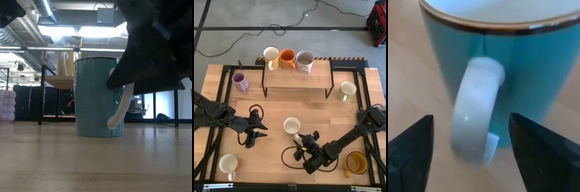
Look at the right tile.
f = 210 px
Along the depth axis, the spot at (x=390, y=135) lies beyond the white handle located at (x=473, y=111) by 0.099 m.
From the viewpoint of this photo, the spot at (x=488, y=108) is 0.086 m away.
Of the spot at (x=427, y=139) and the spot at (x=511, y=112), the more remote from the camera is the spot at (x=511, y=112).
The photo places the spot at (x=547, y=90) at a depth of 0.118 m.
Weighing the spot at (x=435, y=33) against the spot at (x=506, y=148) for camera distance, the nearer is the spot at (x=435, y=33).
